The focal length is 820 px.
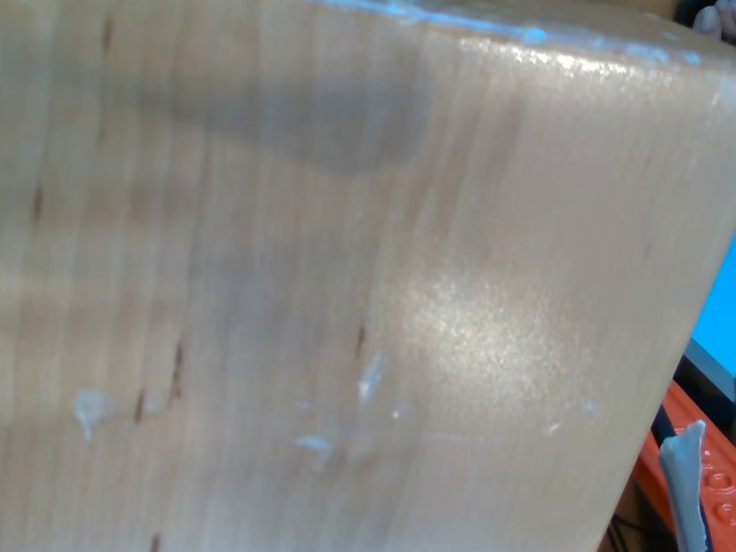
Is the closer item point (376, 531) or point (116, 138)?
point (116, 138)

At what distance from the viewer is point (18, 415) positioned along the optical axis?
0.119 meters

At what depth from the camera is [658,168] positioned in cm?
12.7

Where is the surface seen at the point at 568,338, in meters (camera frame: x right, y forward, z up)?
(0.034, 0.139, -0.011)

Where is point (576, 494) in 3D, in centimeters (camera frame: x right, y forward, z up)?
(4.0, 15.8, -4.2)

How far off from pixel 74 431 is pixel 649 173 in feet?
0.313

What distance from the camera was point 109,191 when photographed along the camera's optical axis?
10.7 cm

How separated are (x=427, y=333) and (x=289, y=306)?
23 mm

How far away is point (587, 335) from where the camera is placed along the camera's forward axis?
0.140 meters

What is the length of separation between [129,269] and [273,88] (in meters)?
0.032

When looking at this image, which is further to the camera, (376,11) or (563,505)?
(563,505)

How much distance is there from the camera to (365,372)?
13.2 centimetres

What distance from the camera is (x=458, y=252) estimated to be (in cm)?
12.5

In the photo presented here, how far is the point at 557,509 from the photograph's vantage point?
159 millimetres

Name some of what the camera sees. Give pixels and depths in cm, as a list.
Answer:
- wooden tabletop (259, 345): 12.4 cm

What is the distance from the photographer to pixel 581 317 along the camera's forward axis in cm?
13.8
